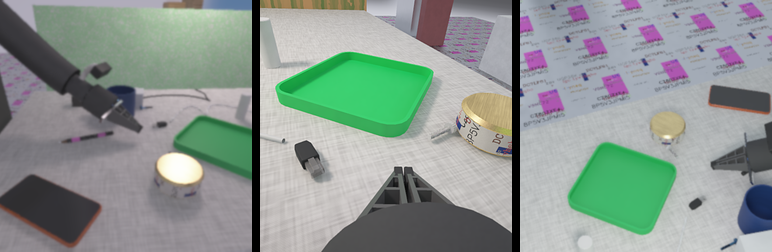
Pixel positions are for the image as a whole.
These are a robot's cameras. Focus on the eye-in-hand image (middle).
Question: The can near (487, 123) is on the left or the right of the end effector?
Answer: Right

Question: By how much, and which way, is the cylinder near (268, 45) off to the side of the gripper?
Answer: 20.6 centimeters to the left

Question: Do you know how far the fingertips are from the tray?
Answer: 18.0 centimeters

